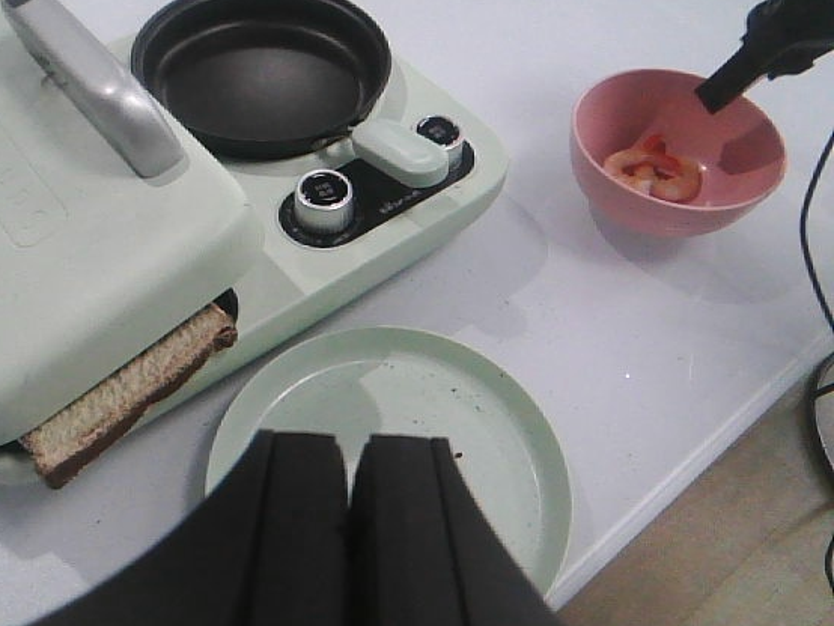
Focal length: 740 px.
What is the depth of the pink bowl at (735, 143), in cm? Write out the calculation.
Real size ≈ 14.0 cm
Edge pixels: (571, 152), (785, 152)
Size in pixels = 785 - 571 = 214 px
Distance from the camera = focal length · real size / size in pixels = 740 · 14.0 / 214 = 48.4 cm
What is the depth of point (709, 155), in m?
0.535
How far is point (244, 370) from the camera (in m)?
0.433
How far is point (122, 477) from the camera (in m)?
0.395
